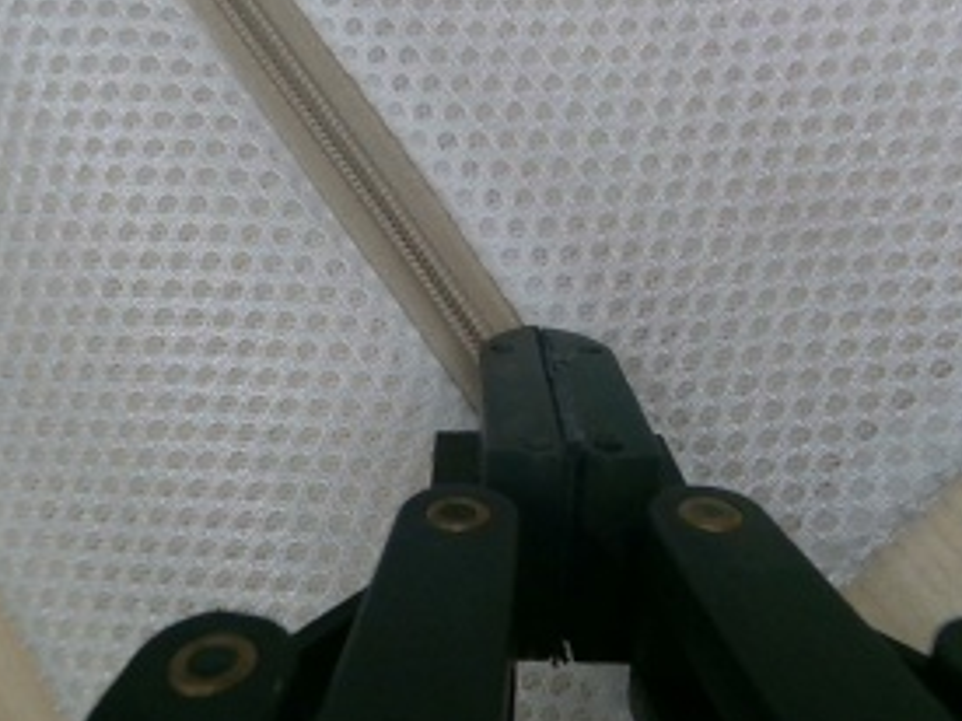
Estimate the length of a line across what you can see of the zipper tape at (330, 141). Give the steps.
True size ≈ 1.4 cm
Edge pixels: (307, 169), (381, 117)
Size in pixels = √((381 − 307)² + (169 − 117)²) = 90 px
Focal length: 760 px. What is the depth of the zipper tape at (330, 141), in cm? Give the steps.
Depth = focal length × true size ÷ size in pixels = 760 × 1.4 ÷ 90 = 11.8 cm
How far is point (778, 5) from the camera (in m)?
0.11
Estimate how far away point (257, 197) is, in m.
0.12
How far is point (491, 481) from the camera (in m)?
0.07
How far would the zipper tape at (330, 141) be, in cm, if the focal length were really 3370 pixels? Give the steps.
Depth = focal length × true size ÷ size in pixels = 3370 × 1.4 ÷ 90 = 52.4 cm
